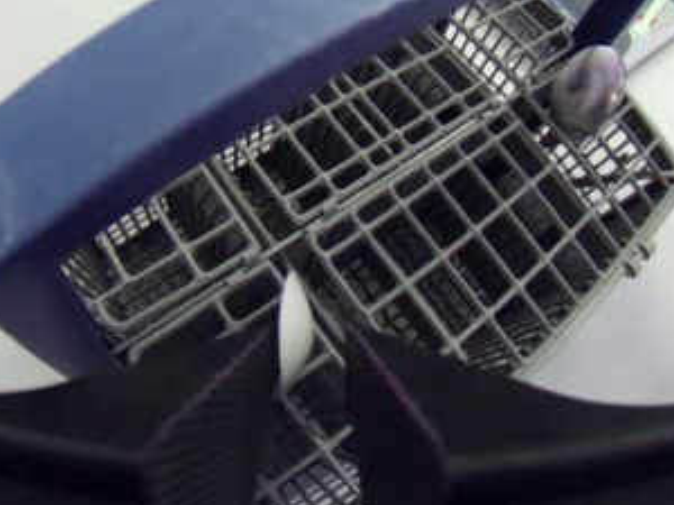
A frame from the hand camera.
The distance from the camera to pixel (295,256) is 143 mm.
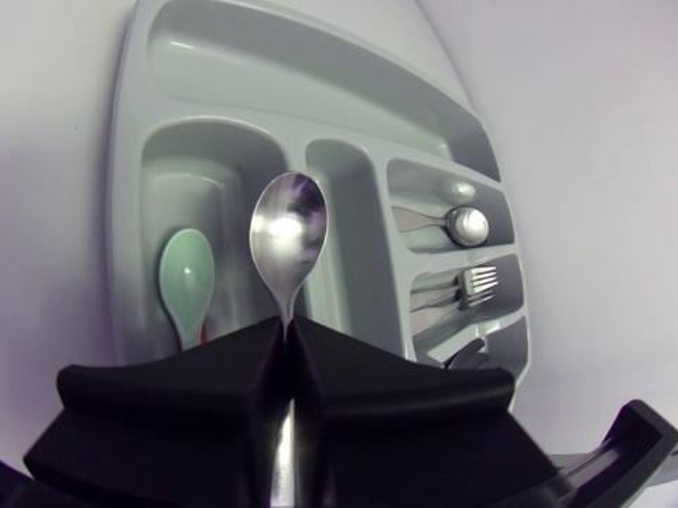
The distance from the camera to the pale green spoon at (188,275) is 121 mm.
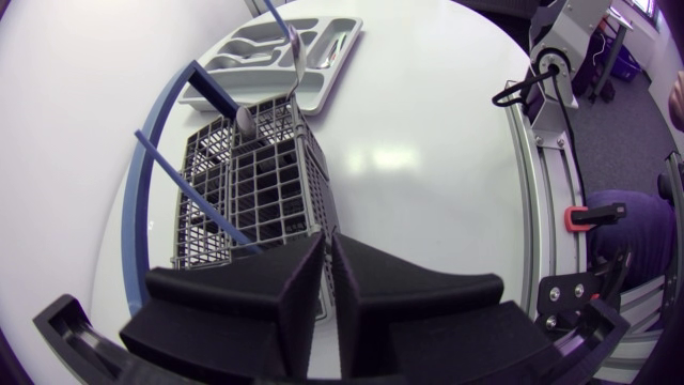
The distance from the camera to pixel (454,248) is 238 mm.
